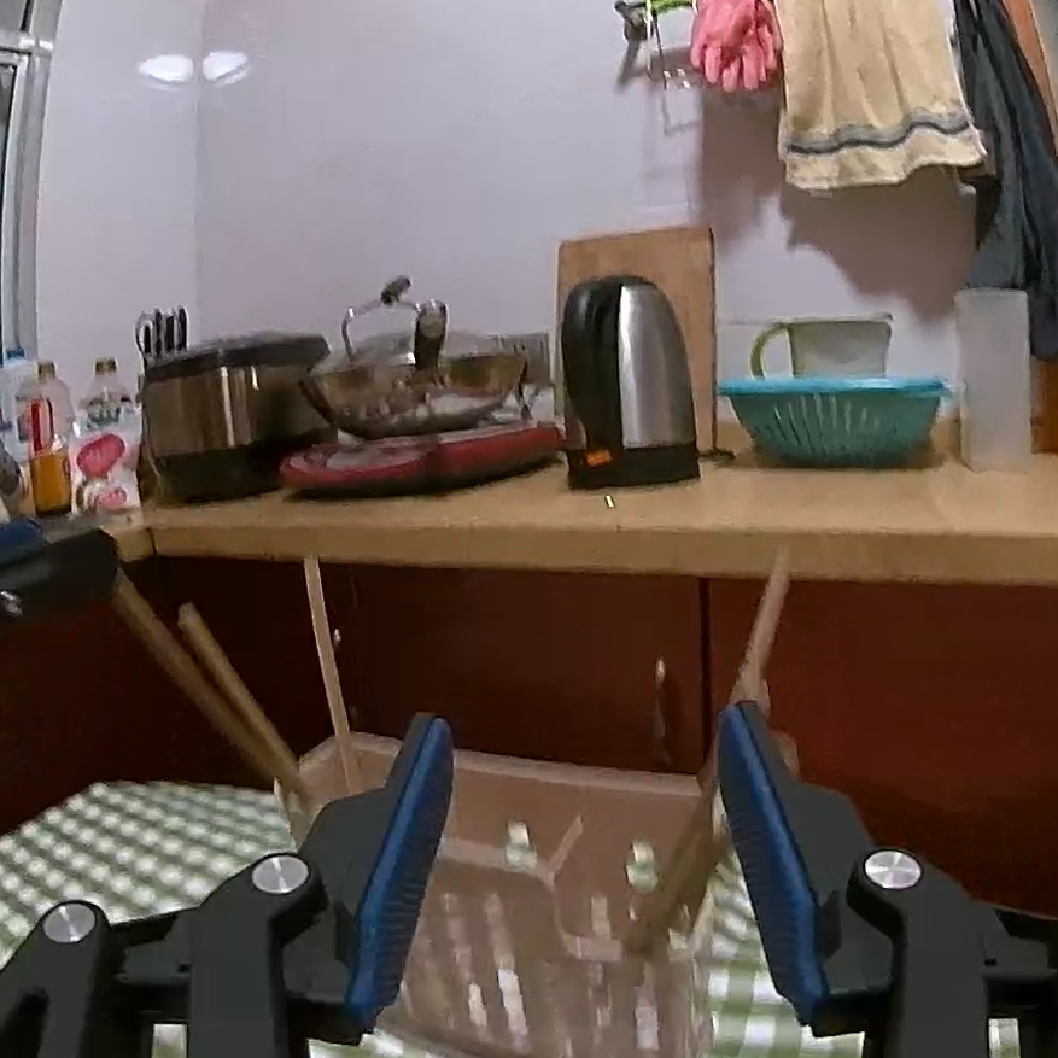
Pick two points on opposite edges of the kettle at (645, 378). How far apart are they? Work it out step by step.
Real size ≈ 13.8 cm
Edges: (565, 384), (689, 376)
Size in pixels = sqrt((689 - 565)^2 + (384 - 376)^2) = 124 px
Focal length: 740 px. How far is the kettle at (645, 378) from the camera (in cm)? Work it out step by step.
Distance from the camera = focal length * real size / size in pixels = 740 * 13.8 / 124 = 82.4 cm
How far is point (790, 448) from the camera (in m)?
0.856
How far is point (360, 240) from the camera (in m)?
1.316
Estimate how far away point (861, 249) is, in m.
0.988
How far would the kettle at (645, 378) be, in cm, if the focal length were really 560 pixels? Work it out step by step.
Distance from the camera = focal length * real size / size in pixels = 560 * 13.8 / 124 = 62.3 cm
